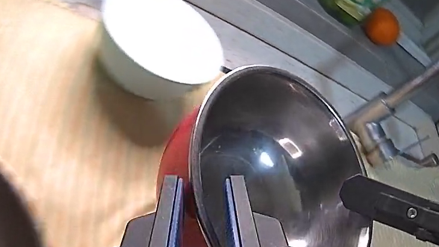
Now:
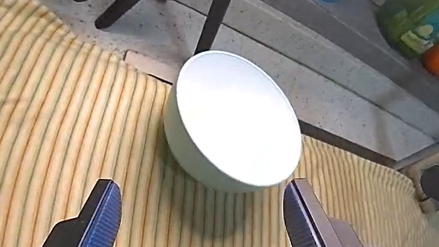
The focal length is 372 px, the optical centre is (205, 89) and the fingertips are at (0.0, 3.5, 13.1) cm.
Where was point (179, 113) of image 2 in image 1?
[105, 22]
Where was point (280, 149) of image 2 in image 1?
[204, 55]
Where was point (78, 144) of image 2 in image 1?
[24, 56]
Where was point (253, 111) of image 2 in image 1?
[174, 32]
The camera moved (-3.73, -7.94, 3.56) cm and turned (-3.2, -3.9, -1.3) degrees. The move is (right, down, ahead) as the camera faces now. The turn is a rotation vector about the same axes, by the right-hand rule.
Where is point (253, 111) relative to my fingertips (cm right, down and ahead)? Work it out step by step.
Match in image 1: (174, 32)
Lens distortion: small
Corrected for the turn = (174, 32) rotated by (3.2, 3.9, 1.3) degrees = (201, 10)
Shift in y = 10 - 111 = -101 px
Pixels from centre = 10 - 89 = -79 px
Depth = (focal length * move down - pixels from centre * move ahead) / shift = (372 * (-7.94) - (-79) * 3.56) / (-101) = (-2953.68 - (-281.24)) / (-101) = -2672.44 / (-101) = 26.5 cm
Right of the camera = (x - centre x) * depth / focal length = (253 - 205) * 26.5 / 372 = 3.4 cm
Down from the camera = (y - centre y) * depth / focal length = (111 - 89) * 26.5 / 372 = 1.6 cm
From the fingertips = (right, down, depth) - fingertips = (3.4, 1.6, 26.5) - (0.0, 3.5, 13.1) = (3.4, -1.9, 13.4) cm
Would closing now pinch that exact spot? no
